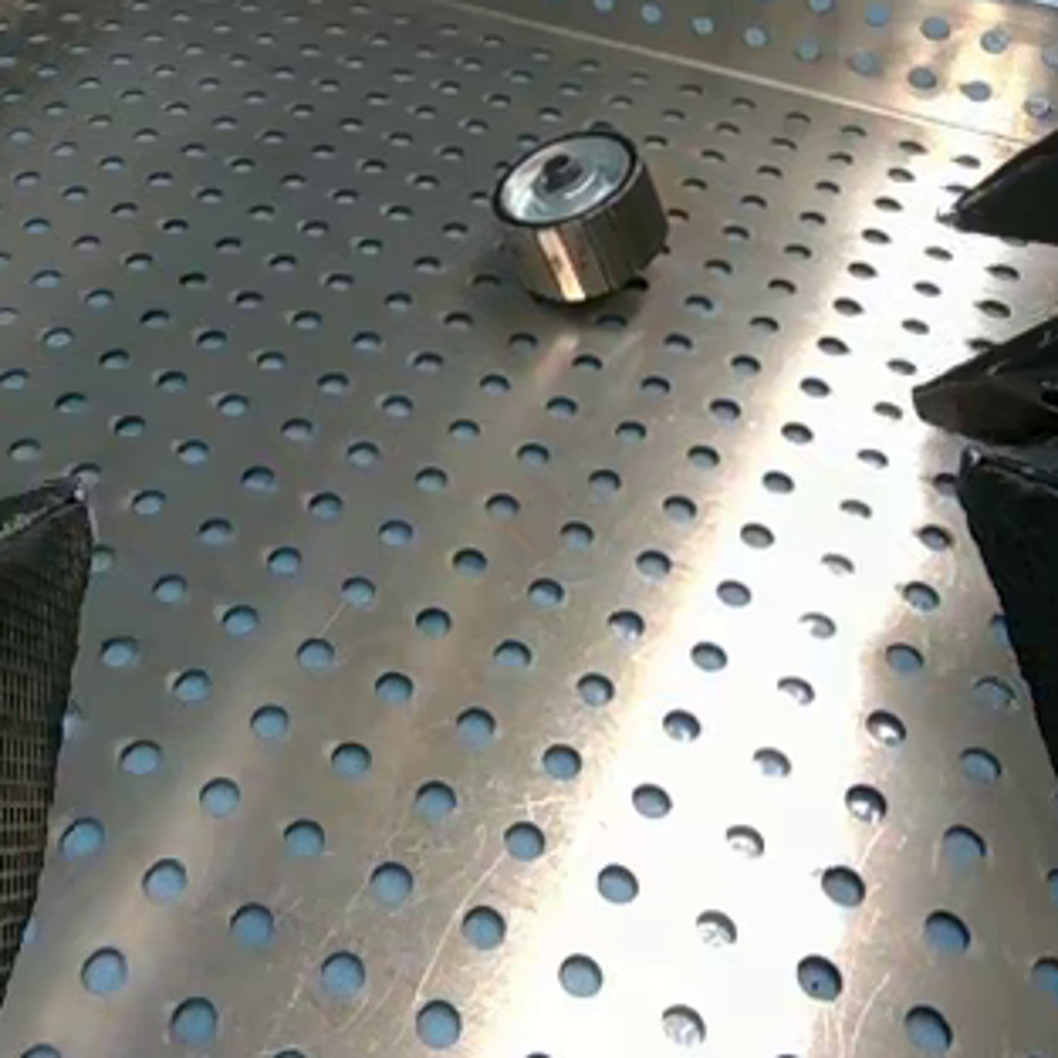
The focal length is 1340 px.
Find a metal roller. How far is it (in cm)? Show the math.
Pixel: (583, 218)
Edge pixels: (551, 144), (611, 287)
Size in the image = √((611 − 551)² + (287 − 144)²) = 155 px
Actual size ≈ 3.6 cm
Depth = focal length × actual size / size in the image = 1340 × 3.6 / 155 = 31.1 cm
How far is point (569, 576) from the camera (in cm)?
24.3
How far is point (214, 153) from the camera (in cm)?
34.4
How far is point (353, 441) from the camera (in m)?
0.27
